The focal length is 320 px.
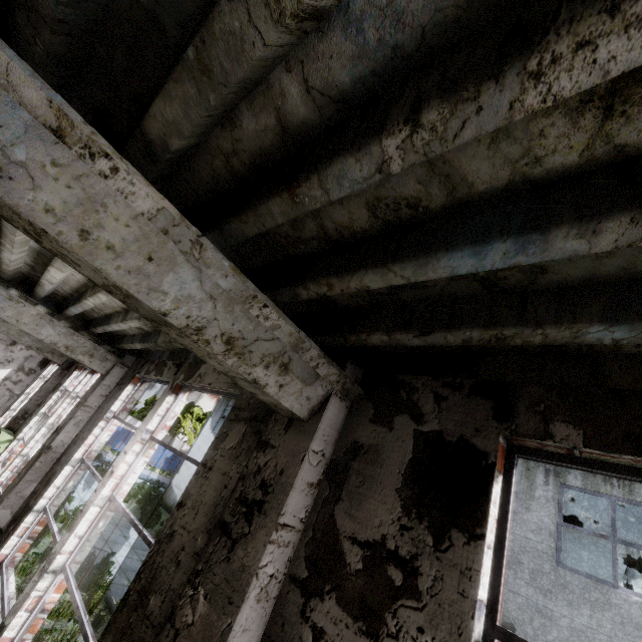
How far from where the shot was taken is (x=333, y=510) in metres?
2.02

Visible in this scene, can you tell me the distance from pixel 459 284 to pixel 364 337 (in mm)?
715

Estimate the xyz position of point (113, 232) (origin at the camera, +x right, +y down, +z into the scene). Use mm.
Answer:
(-938, -402, 1453)

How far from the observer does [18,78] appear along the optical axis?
1.17 m

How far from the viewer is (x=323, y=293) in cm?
191

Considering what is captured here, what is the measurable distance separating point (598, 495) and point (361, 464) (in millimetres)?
10514

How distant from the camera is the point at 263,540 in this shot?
1.90 meters

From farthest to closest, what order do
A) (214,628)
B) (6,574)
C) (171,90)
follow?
(6,574) → (214,628) → (171,90)

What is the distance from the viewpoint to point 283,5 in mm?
865

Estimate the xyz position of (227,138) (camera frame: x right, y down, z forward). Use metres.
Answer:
(-0.44, -0.85, 1.50)

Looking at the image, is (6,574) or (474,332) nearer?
(474,332)

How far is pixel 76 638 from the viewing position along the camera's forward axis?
5.87 metres

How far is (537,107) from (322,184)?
714 millimetres

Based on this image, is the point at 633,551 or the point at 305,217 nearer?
the point at 305,217

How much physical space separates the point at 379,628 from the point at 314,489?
784 mm

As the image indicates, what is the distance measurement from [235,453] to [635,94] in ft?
10.5

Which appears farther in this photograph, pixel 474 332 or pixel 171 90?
pixel 474 332

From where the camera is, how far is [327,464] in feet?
7.38

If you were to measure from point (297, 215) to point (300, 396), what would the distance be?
1.25 meters

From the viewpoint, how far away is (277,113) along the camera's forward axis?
4.26ft

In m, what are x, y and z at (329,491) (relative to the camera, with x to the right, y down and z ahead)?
(0.06, 1.12, 2.12)

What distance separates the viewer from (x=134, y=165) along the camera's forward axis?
5.44 ft

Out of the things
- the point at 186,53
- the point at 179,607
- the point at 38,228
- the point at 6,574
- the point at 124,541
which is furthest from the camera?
the point at 124,541
